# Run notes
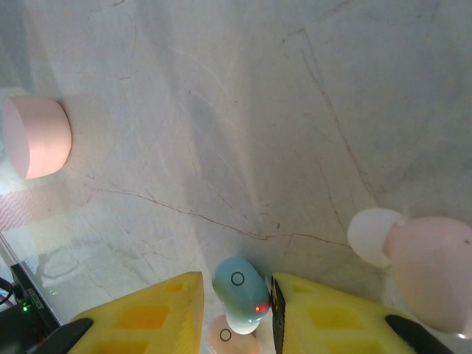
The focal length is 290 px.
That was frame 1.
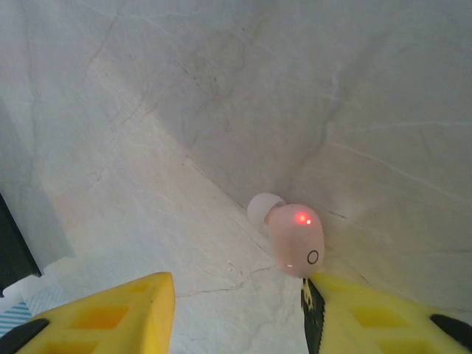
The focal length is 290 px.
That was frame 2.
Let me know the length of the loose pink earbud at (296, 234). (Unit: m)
0.028 metres

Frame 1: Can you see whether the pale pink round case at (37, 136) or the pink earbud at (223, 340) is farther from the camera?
The pale pink round case

